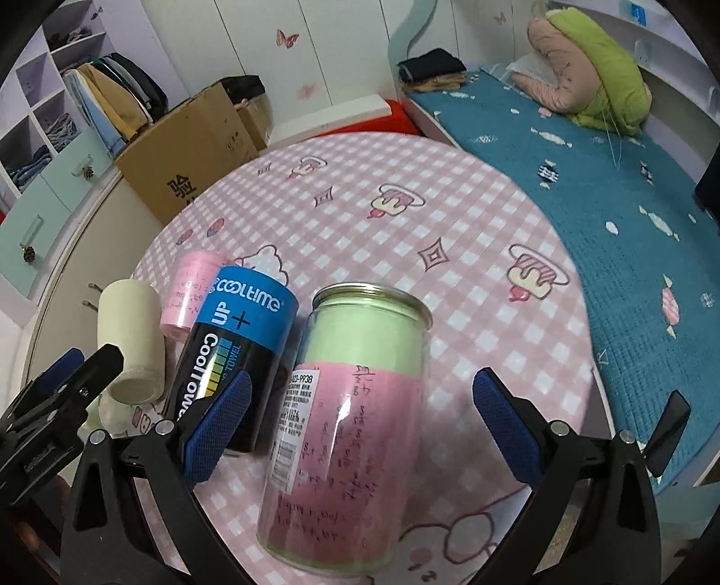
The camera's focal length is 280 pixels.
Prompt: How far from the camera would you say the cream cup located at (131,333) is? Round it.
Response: 18 cm

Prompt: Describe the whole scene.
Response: Several cylindrical containers stand on a rounded table with a checked cover, with gripper jaws in the foreground. A bed is to the right, and a cardboard box and shelves holding clothes are to the left.

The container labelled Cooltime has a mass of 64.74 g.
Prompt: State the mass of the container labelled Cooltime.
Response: The container labelled Cooltime has a mass of 64.74 g.

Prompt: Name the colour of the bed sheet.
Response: Teal blue

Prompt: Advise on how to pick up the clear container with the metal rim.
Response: Grip its sides gently, keeping it upright

